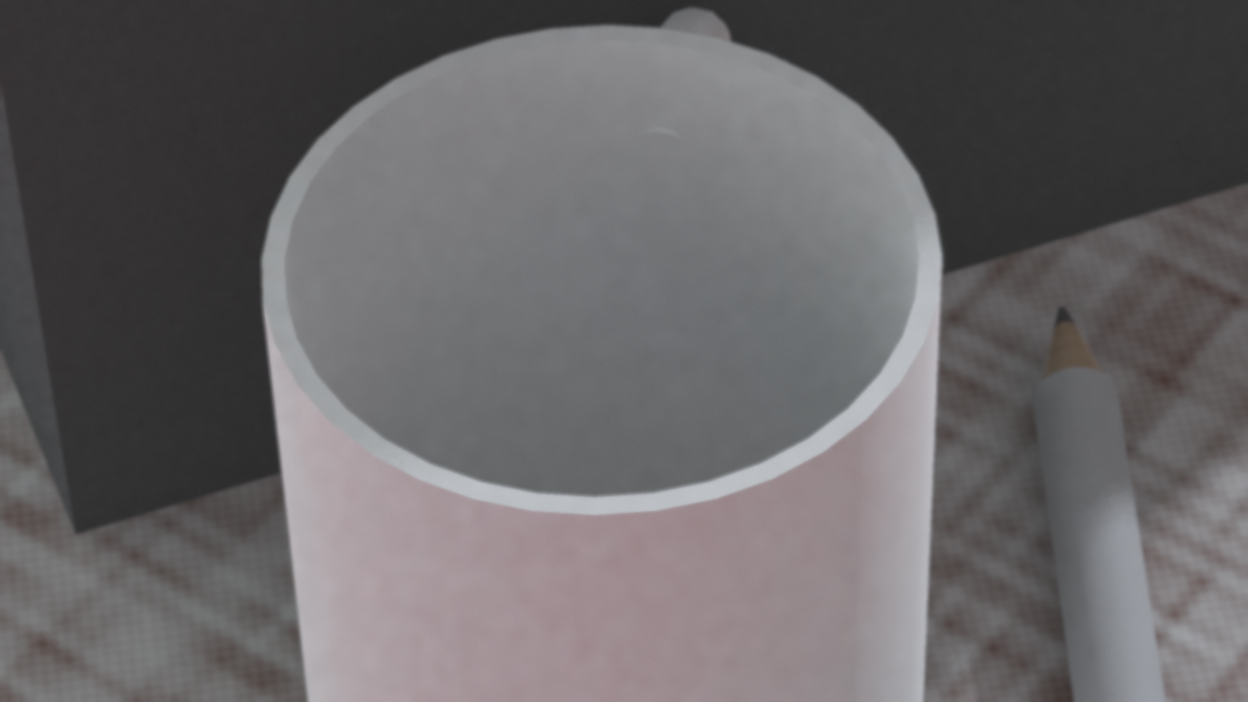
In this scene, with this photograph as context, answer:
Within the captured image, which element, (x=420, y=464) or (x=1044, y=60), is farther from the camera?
(x=1044, y=60)

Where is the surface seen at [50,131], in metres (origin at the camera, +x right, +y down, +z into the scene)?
(-0.083, -0.032, 0.670)

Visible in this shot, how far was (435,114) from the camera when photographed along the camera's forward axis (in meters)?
0.652

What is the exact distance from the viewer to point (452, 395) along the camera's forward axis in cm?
69.4

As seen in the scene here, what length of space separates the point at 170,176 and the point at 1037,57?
0.146m

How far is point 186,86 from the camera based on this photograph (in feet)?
2.209

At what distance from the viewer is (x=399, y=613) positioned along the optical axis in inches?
24.42

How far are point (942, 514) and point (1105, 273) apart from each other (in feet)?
0.198

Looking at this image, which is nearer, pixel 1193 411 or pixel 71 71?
pixel 71 71

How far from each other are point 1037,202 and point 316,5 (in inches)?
5.82

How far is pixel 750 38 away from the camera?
2.331 ft

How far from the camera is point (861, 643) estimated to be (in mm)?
635

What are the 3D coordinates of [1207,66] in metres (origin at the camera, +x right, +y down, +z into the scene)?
(0.096, -0.047, 0.755)

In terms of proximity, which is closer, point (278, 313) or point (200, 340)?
point (278, 313)

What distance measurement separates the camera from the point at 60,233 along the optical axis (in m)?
0.685

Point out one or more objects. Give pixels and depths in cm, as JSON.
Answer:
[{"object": "mug", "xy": [606, 354], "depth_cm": 69.9}]

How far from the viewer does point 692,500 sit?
23.31 inches

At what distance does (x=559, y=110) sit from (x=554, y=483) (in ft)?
0.262
